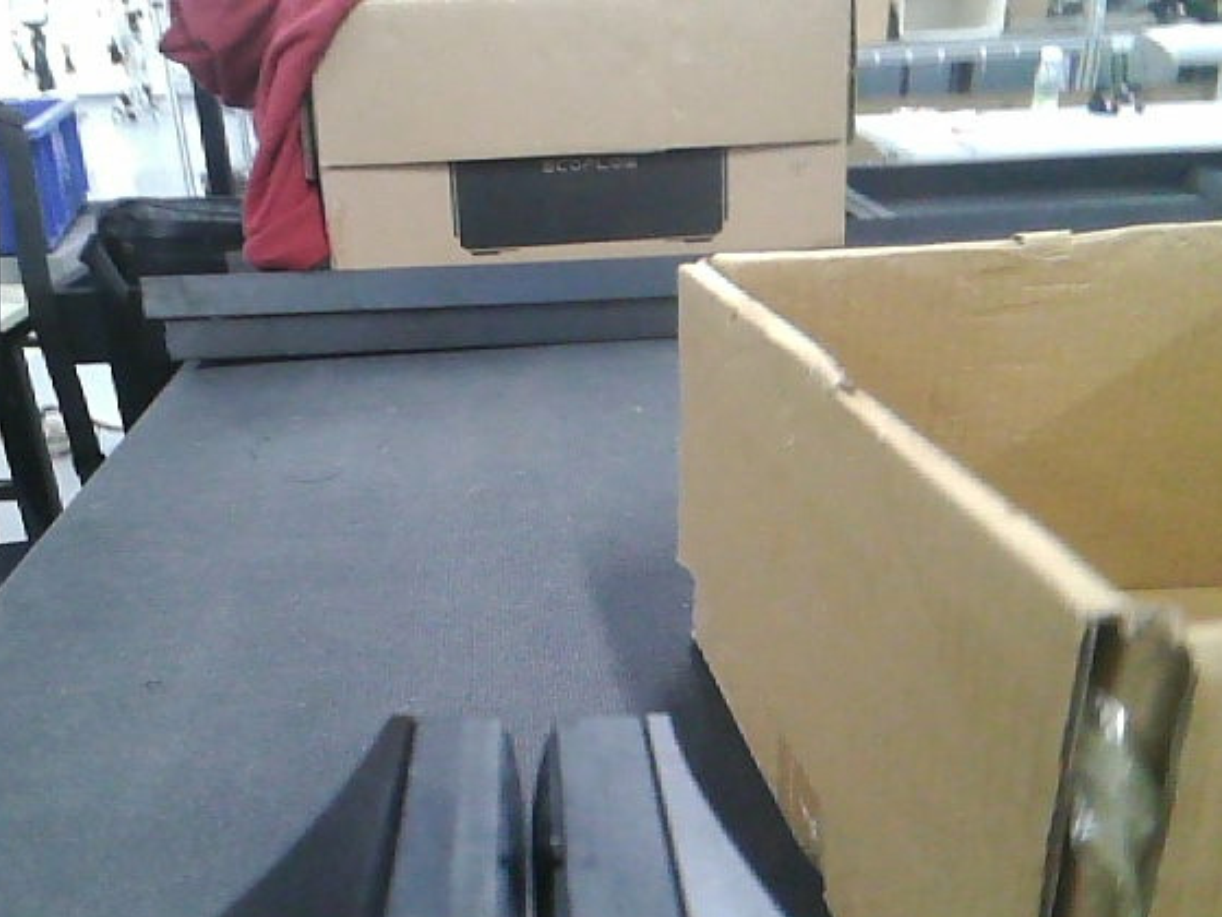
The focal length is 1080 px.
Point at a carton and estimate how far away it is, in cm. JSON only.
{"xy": [492, 129], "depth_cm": 92.8}
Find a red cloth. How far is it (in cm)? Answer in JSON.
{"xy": [254, 53], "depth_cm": 94.0}
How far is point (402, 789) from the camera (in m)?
0.090
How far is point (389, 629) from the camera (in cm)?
56.9
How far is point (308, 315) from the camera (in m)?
0.967
